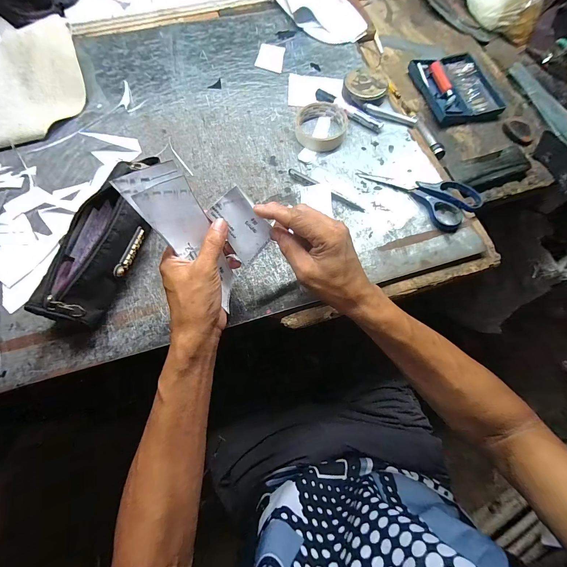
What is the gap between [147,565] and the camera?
0.25m

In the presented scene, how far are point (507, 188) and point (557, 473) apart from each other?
0.43 m

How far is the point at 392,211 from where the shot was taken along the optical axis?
0.43 metres

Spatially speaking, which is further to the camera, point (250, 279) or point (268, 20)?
point (268, 20)

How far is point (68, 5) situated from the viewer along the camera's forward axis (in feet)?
1.83

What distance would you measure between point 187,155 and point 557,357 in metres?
1.59

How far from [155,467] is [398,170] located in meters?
0.50

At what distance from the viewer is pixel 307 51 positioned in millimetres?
563

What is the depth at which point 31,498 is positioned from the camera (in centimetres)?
100.7

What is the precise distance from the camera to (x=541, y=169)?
1.665 ft

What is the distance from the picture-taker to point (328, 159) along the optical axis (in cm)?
46.7

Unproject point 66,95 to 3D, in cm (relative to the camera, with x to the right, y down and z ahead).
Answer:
(-36.3, -31.5, 48.6)

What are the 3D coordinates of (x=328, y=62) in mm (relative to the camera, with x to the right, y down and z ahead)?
(86, -425, 554)

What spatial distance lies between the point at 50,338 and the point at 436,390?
1.531ft

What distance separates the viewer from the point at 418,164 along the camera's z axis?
458 mm

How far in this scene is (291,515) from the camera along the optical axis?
12.15 inches

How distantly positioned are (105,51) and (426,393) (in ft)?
2.58

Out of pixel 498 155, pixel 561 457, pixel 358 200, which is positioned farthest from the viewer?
pixel 498 155

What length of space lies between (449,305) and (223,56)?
3.995 feet

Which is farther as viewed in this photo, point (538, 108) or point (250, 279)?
point (538, 108)

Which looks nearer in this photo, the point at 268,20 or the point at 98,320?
the point at 98,320

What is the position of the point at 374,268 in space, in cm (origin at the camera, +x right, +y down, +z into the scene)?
(12.5, -2.0, 39.4)

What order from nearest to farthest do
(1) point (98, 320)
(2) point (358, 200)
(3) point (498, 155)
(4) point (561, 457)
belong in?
(4) point (561, 457) < (1) point (98, 320) < (2) point (358, 200) < (3) point (498, 155)
